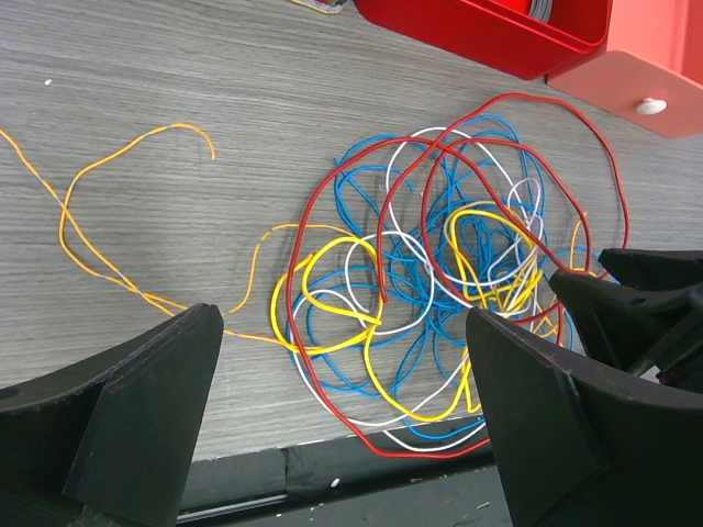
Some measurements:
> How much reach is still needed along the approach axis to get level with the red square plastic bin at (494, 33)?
0.235 metres
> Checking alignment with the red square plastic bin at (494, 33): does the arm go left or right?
right
